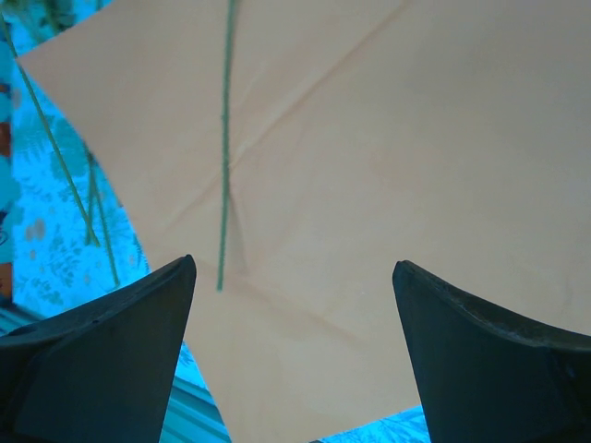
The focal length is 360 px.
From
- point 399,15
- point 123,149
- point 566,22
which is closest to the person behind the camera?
point 566,22

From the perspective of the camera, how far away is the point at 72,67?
541mm

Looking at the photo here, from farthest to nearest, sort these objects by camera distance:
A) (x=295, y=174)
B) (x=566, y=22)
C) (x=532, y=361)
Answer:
1. (x=295, y=174)
2. (x=566, y=22)
3. (x=532, y=361)

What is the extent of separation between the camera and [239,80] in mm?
377

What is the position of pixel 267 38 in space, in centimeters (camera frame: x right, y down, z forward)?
(-3.0, -18.0, 35.7)

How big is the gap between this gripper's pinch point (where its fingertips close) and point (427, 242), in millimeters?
172

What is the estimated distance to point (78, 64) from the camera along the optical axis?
1.739 ft

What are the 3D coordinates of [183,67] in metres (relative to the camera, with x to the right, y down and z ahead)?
(-0.132, -0.177, 0.419)

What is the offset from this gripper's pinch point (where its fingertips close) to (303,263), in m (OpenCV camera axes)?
(0.007, 0.022, 0.196)

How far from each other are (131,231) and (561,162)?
0.467 m

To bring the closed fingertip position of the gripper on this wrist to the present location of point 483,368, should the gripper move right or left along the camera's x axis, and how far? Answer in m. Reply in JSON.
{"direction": "right", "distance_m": 0.042}

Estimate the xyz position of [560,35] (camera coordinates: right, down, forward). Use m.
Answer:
(0.174, -0.122, 0.238)

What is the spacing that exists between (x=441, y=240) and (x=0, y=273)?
0.827 m

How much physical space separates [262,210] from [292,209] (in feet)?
0.116

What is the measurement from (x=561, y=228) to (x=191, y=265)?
0.788 feet

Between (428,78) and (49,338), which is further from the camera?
(428,78)

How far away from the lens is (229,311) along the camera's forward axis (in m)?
0.396

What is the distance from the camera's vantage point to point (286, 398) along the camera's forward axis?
0.362 meters

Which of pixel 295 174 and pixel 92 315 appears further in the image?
pixel 295 174

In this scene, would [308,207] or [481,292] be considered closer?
[481,292]

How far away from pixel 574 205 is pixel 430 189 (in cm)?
9.3

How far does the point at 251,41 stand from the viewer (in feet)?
1.201

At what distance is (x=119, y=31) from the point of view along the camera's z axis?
1.569 ft

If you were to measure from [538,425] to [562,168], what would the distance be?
0.762 ft

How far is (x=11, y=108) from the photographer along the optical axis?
0.648m

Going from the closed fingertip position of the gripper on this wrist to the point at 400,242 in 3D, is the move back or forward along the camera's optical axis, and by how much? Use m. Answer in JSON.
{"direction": "forward", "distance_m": 0.148}

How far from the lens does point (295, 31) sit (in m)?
0.340
